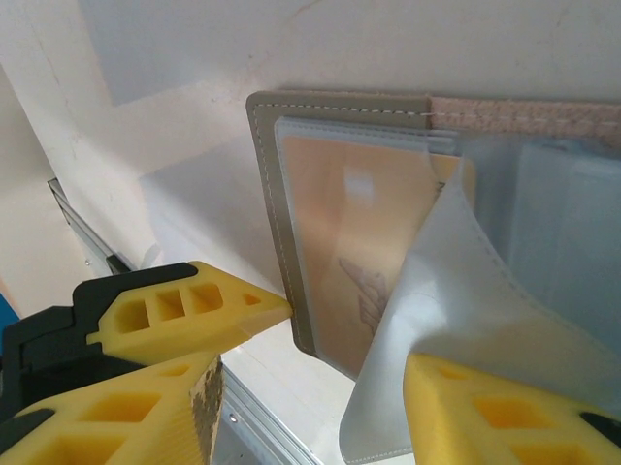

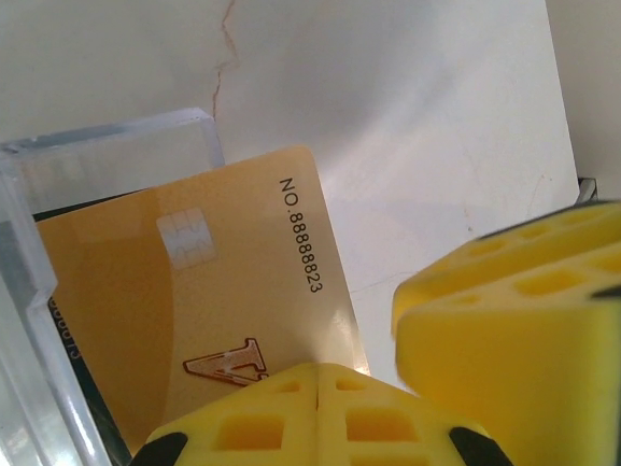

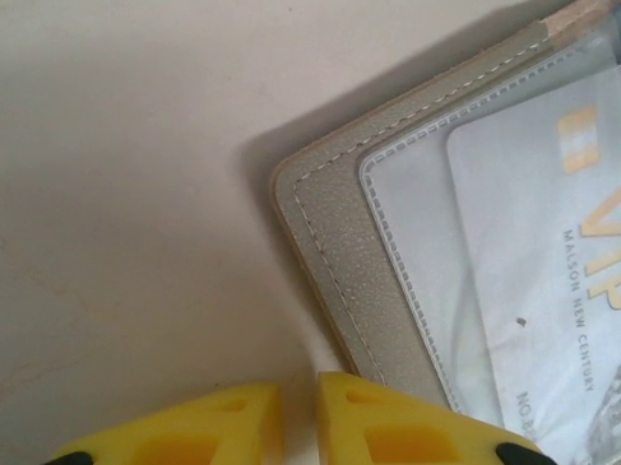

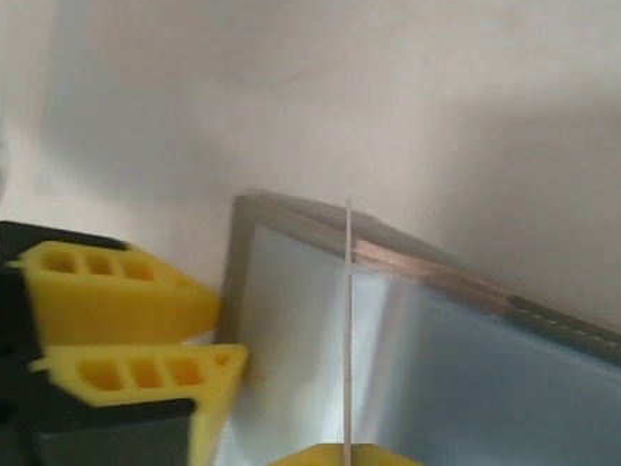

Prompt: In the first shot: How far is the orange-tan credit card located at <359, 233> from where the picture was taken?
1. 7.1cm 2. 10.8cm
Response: 2. 10.8cm

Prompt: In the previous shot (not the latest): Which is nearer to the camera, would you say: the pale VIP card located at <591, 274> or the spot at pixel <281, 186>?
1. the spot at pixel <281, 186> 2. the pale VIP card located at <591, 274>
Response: 1. the spot at pixel <281, 186>

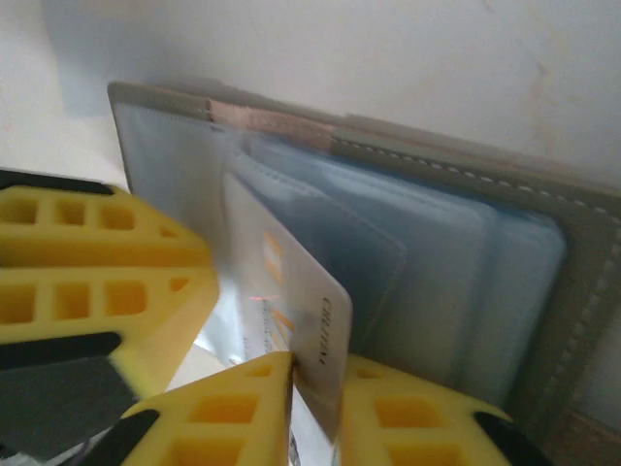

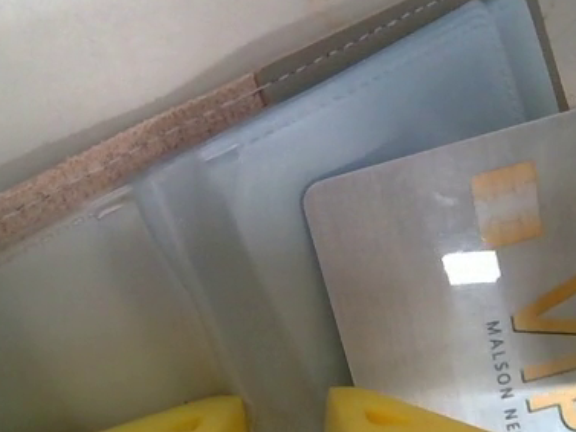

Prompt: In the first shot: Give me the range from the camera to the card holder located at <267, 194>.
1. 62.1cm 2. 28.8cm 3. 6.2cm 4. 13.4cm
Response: 4. 13.4cm

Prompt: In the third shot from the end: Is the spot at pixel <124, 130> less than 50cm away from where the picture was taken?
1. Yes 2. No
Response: 1. Yes

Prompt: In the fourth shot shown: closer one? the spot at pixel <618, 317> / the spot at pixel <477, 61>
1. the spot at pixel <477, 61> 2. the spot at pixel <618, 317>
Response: 2. the spot at pixel <618, 317>

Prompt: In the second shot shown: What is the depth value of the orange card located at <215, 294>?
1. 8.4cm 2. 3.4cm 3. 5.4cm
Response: 1. 8.4cm

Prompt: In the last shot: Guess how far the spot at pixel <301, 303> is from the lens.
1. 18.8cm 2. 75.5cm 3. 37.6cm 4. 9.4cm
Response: 4. 9.4cm

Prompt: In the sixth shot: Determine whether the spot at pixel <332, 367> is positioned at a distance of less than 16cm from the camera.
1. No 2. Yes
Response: 2. Yes

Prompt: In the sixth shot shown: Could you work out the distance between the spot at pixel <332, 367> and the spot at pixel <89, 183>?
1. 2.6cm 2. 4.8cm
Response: 2. 4.8cm

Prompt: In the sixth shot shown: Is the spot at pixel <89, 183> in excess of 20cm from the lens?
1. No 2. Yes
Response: 1. No

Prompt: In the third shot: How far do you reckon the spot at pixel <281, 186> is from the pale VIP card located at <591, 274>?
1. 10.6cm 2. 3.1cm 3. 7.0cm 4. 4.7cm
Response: 3. 7.0cm

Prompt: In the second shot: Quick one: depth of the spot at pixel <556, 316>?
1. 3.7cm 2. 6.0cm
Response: 2. 6.0cm

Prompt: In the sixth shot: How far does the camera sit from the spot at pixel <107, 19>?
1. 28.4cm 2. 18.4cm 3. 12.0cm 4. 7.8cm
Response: 4. 7.8cm

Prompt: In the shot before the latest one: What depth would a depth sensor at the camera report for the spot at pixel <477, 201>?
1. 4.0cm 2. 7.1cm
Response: 2. 7.1cm

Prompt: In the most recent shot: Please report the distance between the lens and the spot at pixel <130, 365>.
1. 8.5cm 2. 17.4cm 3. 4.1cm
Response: 1. 8.5cm

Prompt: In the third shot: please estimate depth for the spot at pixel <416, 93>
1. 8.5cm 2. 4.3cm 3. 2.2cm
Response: 1. 8.5cm

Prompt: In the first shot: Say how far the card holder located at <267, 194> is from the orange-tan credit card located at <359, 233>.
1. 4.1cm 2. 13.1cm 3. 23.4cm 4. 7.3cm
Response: 1. 4.1cm

